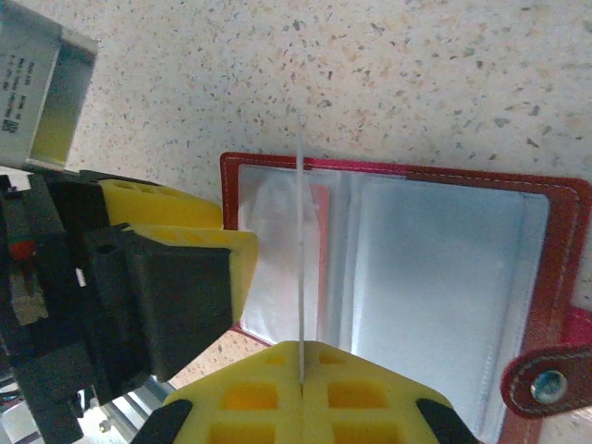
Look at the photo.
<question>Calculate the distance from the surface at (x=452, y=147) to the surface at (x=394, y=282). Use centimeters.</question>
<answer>Roughly 5.6 centimeters</answer>
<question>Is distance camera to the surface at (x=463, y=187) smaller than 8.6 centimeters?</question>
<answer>No</answer>
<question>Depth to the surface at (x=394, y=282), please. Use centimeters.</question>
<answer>Roughly 14.5 centimeters</answer>
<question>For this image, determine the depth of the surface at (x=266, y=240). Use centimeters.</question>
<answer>Roughly 18.2 centimeters</answer>
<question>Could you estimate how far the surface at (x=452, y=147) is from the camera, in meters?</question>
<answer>Roughly 0.132 meters</answer>
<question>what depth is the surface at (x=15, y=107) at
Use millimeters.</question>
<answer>Roughly 108 millimeters</answer>
